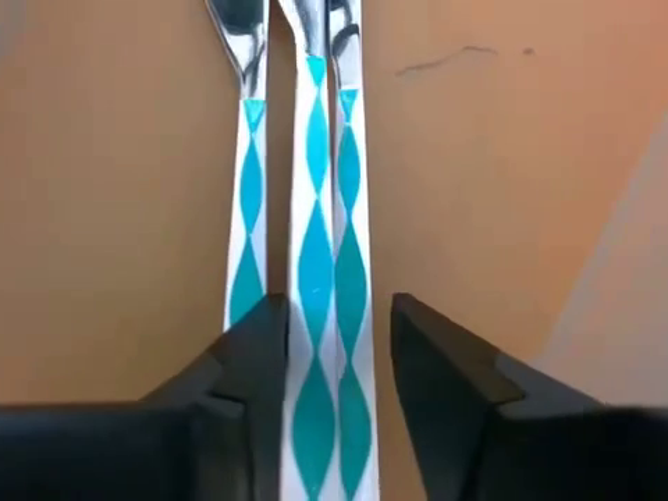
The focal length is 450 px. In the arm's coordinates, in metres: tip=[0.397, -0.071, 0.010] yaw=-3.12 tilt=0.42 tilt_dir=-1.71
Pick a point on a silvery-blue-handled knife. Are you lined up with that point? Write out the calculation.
Silvery-blue-handled knife: at (245, 39)
Going straight down, the gripper lands at: (334, 324)
Gap right in the image ≈ -0.022 m
Gap up in the image ≈ 0.069 m
Image right, in the arm's axes = (cos(yaw), sin(yaw)) = (cos(-3.12), sin(-3.12)) = (-1.000, -0.022)
Image up, in the arm's axes = (-sin(yaw), cos(yaw)) = (0.022, -1.000)
Move = gap right × image right + gap up × image up = -0.022 × (-1.000, -0.022) + 0.069 × (0.022, -1.000) = (0.024, -0.069) m
Goal = tip + move = (0.397, -0.071) + (0.024, -0.069) = (0.421, -0.140) m
Distance to move = √(0.024² + (-0.069)²) = 0.073 m
Lined up (within 0.02 m)? 0.073 ≥ 0.02, so no
